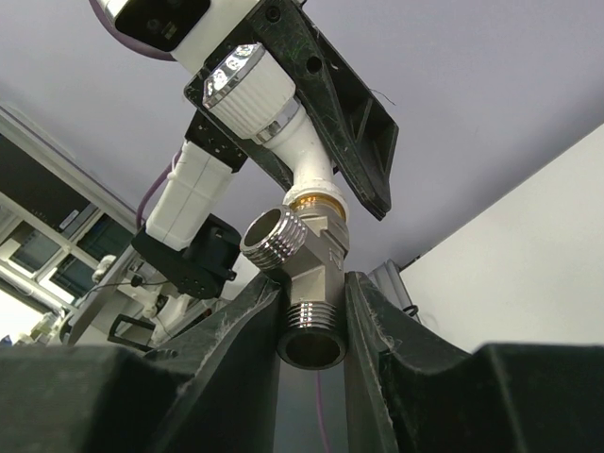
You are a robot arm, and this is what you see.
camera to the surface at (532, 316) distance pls 55.3 centimetres
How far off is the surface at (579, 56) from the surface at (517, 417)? 86.2 centimetres
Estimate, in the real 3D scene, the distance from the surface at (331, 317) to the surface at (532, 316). 54.3 centimetres
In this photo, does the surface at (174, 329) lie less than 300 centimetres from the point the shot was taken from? yep
